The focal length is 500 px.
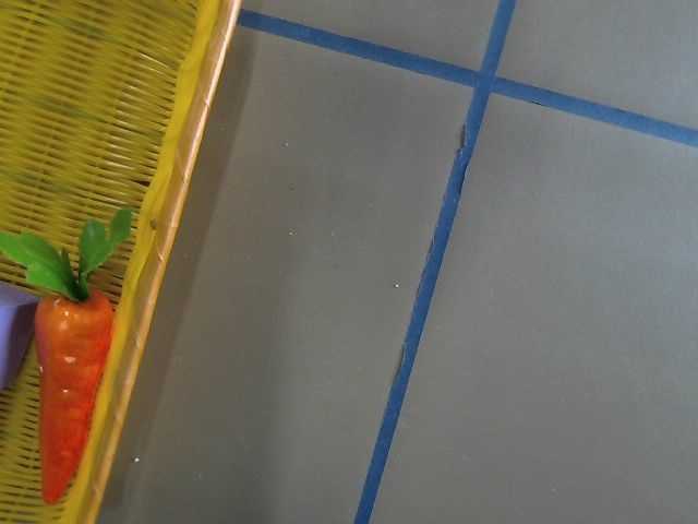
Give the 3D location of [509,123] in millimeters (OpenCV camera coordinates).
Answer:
(101, -87, 320)

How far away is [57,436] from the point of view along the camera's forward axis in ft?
1.010

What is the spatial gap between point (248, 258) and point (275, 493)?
0.162 m

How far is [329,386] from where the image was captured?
1.106ft

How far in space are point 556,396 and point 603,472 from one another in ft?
0.206

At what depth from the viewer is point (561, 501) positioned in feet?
1.133

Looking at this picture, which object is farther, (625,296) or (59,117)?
(625,296)

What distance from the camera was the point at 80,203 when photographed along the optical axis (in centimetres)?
31.8

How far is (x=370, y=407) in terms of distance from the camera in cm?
33.9

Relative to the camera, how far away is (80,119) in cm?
31.2

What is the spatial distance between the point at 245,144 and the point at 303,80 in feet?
0.178

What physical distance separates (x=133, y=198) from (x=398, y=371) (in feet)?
0.671

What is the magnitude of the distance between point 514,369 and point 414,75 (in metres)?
0.202

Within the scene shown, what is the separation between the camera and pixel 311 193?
32.3 cm

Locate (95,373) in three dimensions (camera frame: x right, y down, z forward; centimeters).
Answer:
(-15.3, 6.8, 30.2)

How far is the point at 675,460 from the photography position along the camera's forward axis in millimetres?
343

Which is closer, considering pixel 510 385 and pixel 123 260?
pixel 123 260

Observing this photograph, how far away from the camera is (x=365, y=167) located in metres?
0.322

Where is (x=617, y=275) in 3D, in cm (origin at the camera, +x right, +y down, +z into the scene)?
(17.6, 1.0, 33.1)

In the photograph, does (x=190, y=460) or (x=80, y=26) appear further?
(x=190, y=460)

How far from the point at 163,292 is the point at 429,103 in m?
0.210
